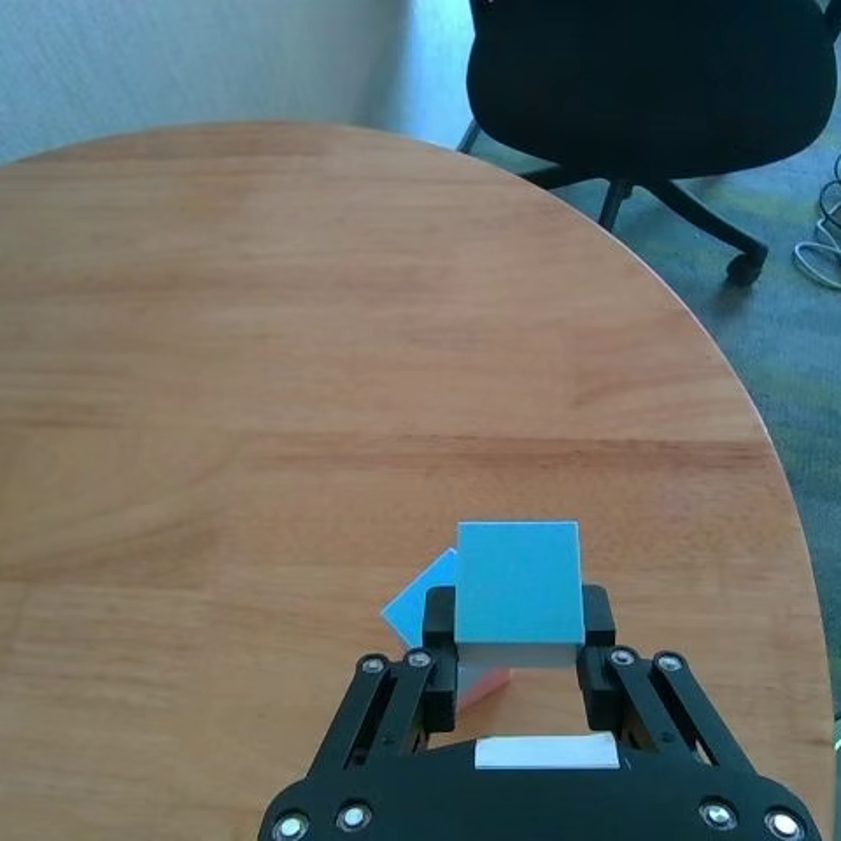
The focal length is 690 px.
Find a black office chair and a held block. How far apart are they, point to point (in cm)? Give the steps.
Black office chair: at (656, 72), depth ≈ 97.6 cm
Held block: at (519, 586), depth ≈ 16.5 cm
Difference across the image ≈ 60.0 cm
Depth difference = 97.6 − 16.5 = 81.1 cm
Distance = √(difference across the image² + depth difference²) = √(60.0² + 81.1²) = 100.9 cm
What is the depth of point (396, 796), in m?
0.100
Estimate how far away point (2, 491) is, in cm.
30.7
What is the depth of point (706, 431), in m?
0.303
